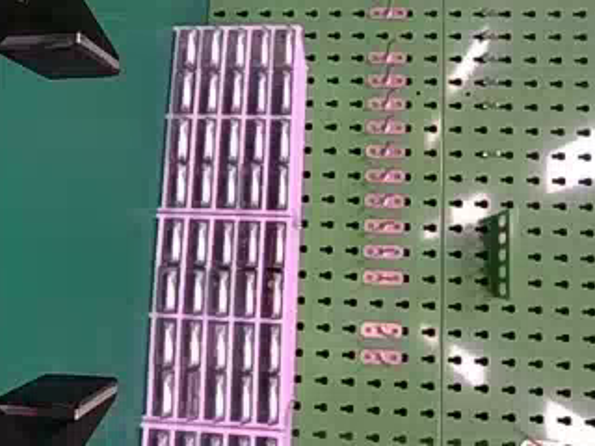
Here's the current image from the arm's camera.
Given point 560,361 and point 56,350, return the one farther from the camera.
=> Point 560,361
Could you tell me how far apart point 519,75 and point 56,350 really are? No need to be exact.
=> 90 cm
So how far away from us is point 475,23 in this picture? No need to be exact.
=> 81 cm
